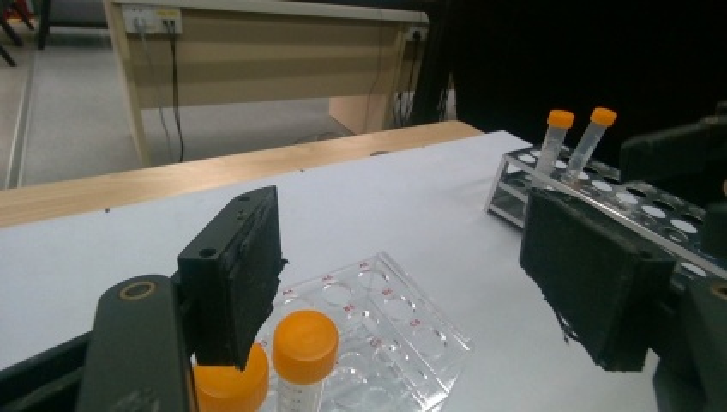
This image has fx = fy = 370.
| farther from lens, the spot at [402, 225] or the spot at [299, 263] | The spot at [402, 225]. |
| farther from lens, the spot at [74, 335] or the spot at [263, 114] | The spot at [263, 114]. |
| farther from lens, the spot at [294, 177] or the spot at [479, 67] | The spot at [479, 67]. |
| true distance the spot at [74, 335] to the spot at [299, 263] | 15.5 centimetres. |
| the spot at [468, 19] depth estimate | 139.5 centimetres. |
